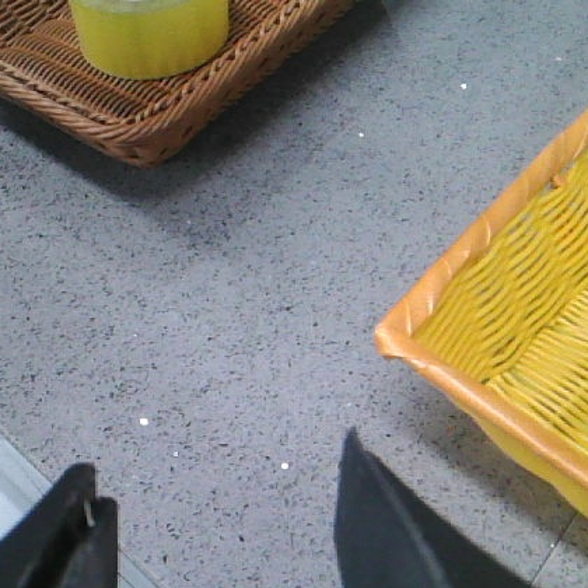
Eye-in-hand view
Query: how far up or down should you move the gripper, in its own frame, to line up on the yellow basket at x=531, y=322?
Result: down 4.6 cm
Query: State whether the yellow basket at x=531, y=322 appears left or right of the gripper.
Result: right
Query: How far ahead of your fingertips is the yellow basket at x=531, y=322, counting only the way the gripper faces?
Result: 21.1 cm
